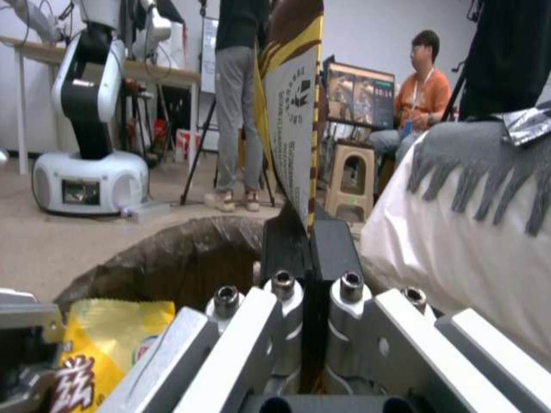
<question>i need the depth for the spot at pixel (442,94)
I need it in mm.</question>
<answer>Around 2043 mm</answer>
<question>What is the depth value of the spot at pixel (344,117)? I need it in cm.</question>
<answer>Around 197.5 cm</answer>
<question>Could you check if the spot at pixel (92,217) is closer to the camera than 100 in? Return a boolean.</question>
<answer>True</answer>
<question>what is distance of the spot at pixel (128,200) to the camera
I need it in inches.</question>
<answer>Around 59.7 in</answer>
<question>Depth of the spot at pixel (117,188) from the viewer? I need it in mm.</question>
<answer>Around 1473 mm</answer>
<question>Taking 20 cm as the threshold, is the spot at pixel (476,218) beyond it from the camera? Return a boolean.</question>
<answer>True</answer>
